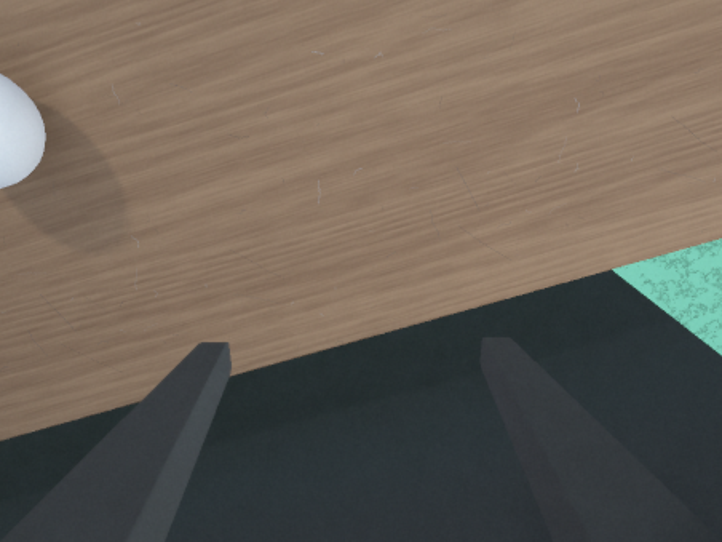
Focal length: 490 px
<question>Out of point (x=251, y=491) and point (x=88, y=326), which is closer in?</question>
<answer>Point (x=88, y=326)</answer>
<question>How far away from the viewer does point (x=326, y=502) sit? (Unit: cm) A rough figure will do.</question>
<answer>Around 39 cm</answer>
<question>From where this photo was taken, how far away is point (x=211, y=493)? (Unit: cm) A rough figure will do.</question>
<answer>Around 45 cm</answer>
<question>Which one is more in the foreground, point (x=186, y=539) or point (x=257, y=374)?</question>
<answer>Point (x=186, y=539)</answer>
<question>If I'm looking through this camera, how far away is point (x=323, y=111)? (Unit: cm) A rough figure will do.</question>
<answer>Around 30 cm</answer>
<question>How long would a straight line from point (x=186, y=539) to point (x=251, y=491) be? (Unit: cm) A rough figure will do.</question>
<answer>Around 6 cm</answer>
